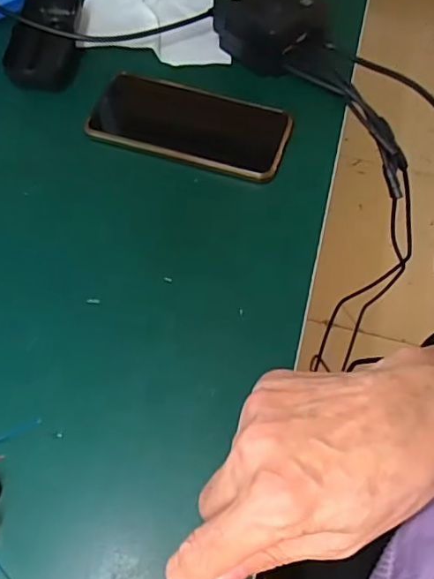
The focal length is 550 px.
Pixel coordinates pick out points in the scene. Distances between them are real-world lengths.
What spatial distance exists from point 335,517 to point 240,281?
21.2 cm

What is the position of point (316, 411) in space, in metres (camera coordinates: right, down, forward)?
(0.042, 0.052, 0.229)

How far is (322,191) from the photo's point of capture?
1.428 feet

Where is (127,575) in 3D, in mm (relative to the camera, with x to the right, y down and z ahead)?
(-50, 160, 307)

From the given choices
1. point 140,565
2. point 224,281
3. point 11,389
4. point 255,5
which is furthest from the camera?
point 255,5

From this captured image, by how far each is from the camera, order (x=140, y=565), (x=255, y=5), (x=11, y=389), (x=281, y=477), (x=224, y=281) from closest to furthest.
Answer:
(x=281, y=477), (x=140, y=565), (x=11, y=389), (x=224, y=281), (x=255, y=5)

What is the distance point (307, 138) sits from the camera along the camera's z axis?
0.465 meters

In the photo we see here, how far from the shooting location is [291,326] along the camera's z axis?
1.224 feet

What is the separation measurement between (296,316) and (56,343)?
0.165m

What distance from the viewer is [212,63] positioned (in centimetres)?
52.4

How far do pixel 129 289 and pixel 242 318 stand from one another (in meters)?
0.085

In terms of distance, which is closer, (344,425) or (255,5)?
(344,425)

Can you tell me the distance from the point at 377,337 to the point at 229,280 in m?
0.910

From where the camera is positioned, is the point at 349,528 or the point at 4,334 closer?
the point at 349,528

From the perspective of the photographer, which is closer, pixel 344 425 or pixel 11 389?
pixel 344 425

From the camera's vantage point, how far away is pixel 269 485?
20.6 cm

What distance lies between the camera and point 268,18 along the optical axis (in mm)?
480

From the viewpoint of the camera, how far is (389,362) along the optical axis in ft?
0.819

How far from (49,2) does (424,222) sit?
1151 mm

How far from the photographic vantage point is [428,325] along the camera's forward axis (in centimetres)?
123.8

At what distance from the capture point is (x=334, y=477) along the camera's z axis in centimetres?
20.9

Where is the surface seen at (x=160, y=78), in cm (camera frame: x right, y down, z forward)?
(-5.0, -18.8, 49.3)

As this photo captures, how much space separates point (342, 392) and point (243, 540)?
7.3 cm
